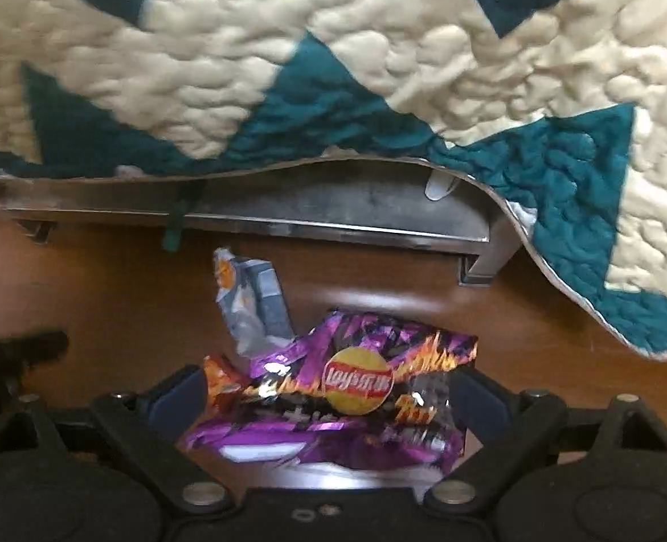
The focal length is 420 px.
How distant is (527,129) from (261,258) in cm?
31.9

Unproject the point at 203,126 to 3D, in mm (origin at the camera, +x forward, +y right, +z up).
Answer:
(205, -67, 75)

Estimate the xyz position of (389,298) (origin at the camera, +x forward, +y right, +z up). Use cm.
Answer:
(43.1, 5.7, -2.8)

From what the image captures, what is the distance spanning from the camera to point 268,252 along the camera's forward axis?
0.46 metres

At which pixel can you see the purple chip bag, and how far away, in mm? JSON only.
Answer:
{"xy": [340, 385], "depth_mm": 388}

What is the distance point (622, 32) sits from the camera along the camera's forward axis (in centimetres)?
11.5

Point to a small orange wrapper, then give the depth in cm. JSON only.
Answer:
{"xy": [217, 377], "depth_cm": 39.2}

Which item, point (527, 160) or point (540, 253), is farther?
point (540, 253)

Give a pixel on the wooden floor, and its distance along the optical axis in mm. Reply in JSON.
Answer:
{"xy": [596, 340], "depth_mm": 399}

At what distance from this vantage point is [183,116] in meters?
0.20

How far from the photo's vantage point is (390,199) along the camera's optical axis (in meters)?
0.35

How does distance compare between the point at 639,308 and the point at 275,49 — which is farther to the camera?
the point at 639,308

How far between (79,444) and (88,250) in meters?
0.48

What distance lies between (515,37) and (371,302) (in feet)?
1.05

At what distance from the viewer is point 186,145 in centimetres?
22.1

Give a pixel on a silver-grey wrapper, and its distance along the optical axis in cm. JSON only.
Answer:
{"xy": [249, 306], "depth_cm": 40.7}

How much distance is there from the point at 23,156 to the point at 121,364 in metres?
0.27

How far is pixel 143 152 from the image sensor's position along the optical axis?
0.751 feet

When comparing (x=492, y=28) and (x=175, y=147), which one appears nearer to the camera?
(x=492, y=28)

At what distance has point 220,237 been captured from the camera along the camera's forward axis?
0.47 meters

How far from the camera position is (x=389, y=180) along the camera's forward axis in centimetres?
35.2
